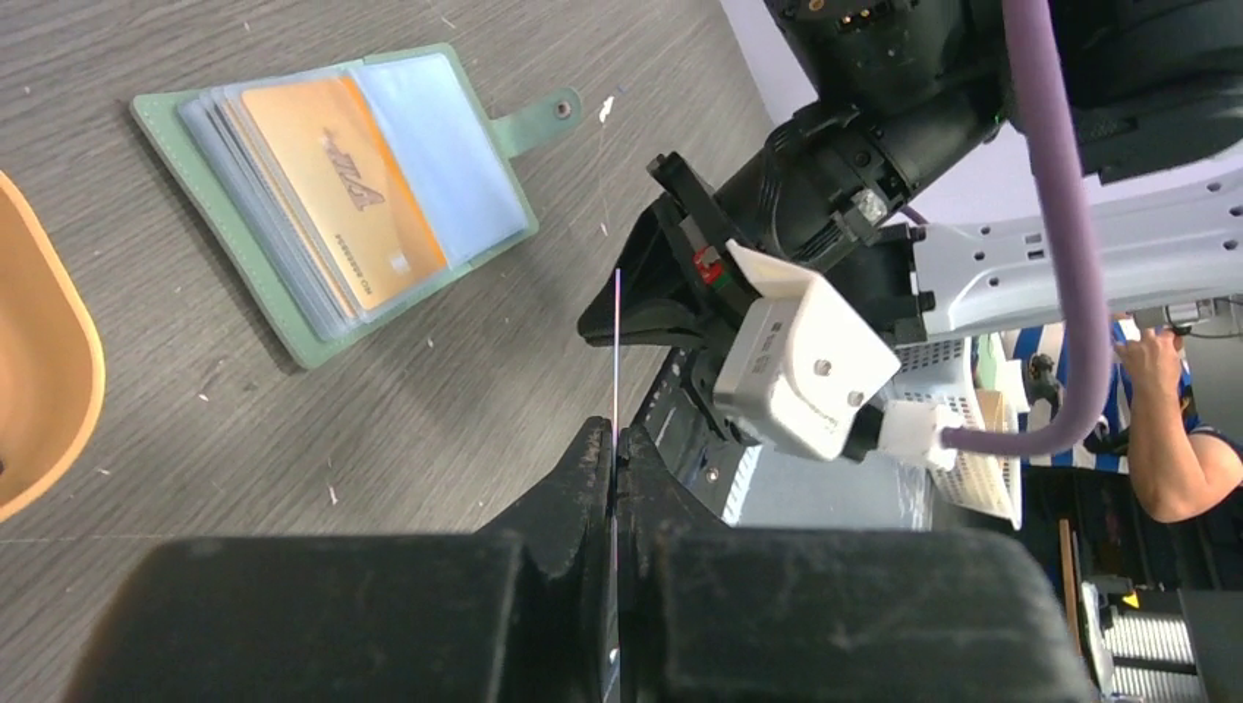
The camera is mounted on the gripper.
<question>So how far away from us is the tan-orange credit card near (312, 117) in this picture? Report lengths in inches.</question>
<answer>9.4</answer>
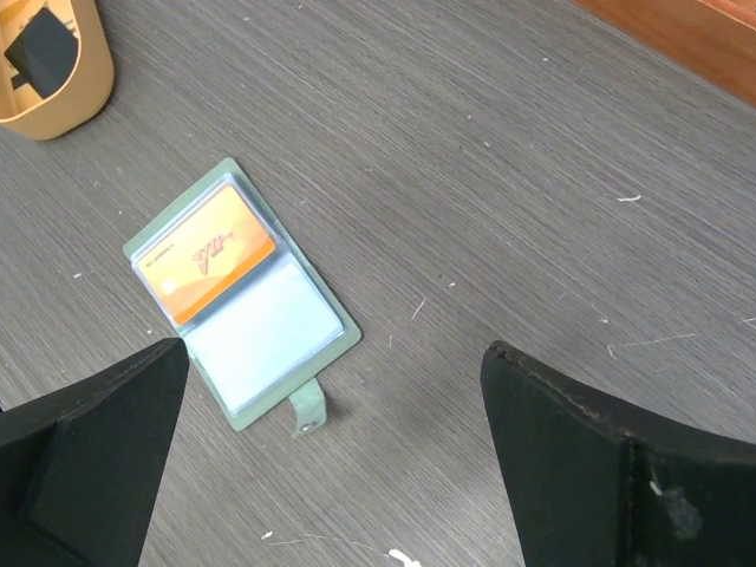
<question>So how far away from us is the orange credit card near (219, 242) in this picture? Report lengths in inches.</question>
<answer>13.1</answer>
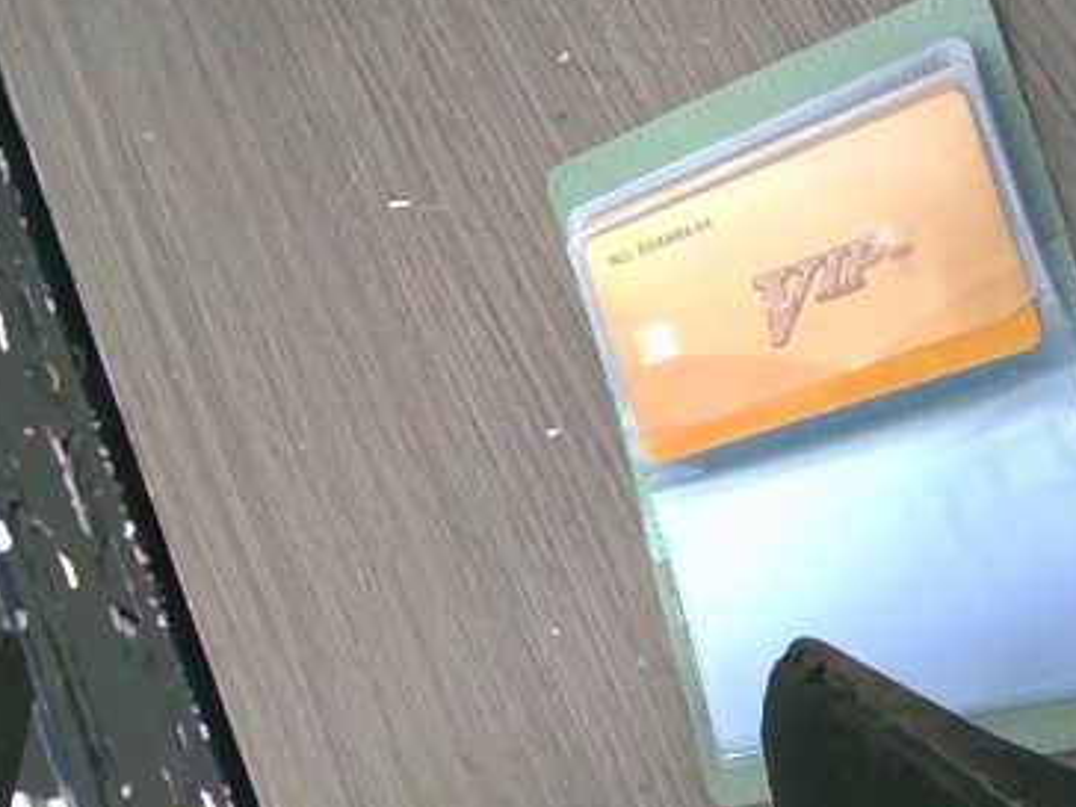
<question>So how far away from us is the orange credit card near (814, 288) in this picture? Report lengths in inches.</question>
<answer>10.6</answer>
